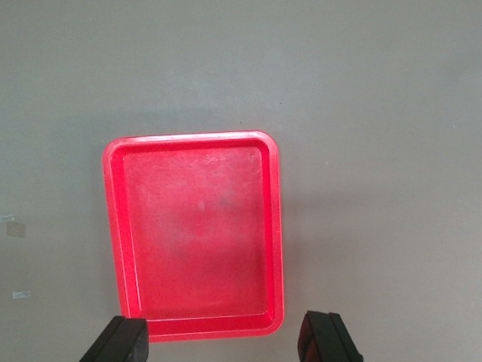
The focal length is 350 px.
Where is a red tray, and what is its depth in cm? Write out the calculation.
Pixel: (193, 198)
Edge pixels: (189, 135), (200, 338)
Size in the image = √((200 - 189)² + (338 - 135)²) = 203 px
Physical size ≈ 33.2 cm
Distance = focal length · physical size / size in the image = 350 · 33.2 / 203 = 57.2 cm
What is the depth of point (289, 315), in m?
0.61
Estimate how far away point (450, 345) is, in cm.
62.6
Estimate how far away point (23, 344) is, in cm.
60.5
